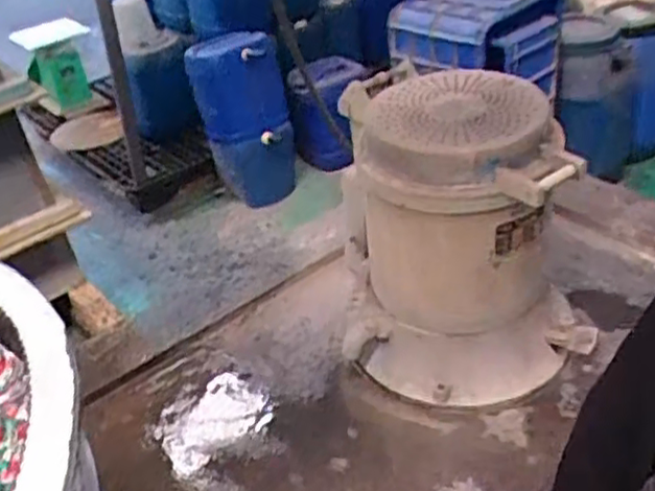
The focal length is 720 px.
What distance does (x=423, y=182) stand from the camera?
4.921 ft

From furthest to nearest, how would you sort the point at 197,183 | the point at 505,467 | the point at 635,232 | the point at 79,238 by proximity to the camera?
the point at 197,183 > the point at 79,238 > the point at 635,232 > the point at 505,467

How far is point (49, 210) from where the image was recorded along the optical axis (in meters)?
2.061

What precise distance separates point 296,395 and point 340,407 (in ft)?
0.396

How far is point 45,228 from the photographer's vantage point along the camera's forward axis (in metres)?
2.083

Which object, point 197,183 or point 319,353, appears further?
point 197,183

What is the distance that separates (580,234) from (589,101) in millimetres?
704

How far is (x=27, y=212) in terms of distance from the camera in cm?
204.6

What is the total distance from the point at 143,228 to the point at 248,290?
83.3 cm

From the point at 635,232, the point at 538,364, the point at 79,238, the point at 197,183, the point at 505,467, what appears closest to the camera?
the point at 505,467

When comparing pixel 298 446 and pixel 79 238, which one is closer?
pixel 298 446

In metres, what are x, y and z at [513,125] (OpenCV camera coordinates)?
(0.432, -0.278, 1.682)

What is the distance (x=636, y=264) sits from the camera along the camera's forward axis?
2191 millimetres

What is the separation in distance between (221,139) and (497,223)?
1411 mm

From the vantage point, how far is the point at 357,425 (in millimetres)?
1779

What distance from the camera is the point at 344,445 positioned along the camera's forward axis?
173.3 centimetres

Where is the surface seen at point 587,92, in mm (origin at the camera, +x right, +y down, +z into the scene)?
(961, -566, 2673)

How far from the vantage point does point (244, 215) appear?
8.920ft

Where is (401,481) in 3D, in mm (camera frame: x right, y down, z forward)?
(168, 532, 1635)

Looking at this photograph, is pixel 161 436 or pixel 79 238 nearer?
pixel 161 436

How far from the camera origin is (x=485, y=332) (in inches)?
68.59

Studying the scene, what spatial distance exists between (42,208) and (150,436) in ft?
2.383

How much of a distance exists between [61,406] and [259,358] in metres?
1.293
